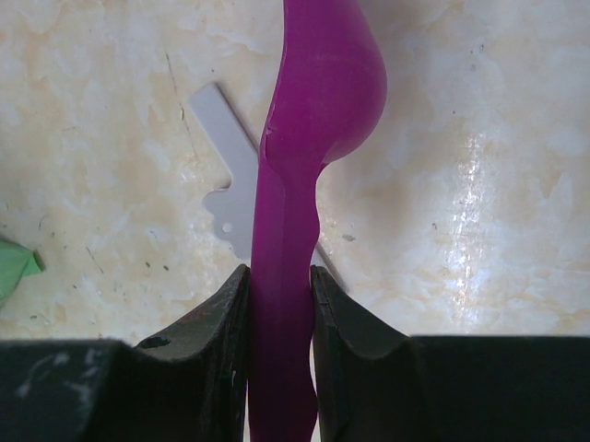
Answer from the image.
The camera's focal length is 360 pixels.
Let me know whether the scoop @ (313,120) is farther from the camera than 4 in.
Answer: Yes
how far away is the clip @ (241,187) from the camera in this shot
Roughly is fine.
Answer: 8 in
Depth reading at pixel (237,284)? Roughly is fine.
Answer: 5 in
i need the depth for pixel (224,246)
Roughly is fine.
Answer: 9 in
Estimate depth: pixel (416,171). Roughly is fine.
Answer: 7 in
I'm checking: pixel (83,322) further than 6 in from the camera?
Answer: Yes
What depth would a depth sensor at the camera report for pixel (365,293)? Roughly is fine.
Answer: 9 in
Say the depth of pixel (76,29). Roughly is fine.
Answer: 9 in
